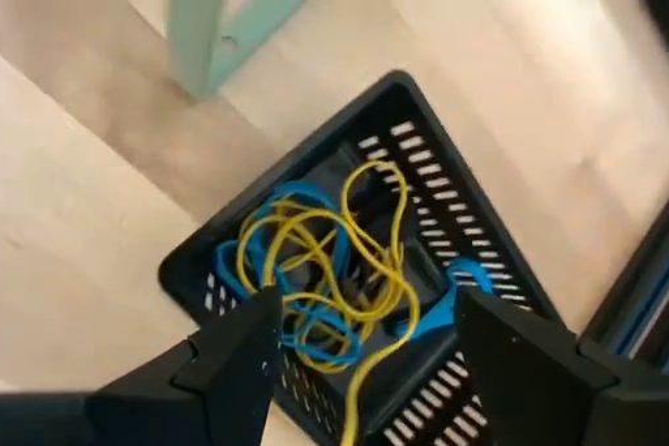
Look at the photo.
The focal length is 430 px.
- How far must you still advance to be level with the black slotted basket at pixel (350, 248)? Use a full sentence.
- To be level with the black slotted basket at pixel (350, 248), the gripper must still advance 8.4 cm.
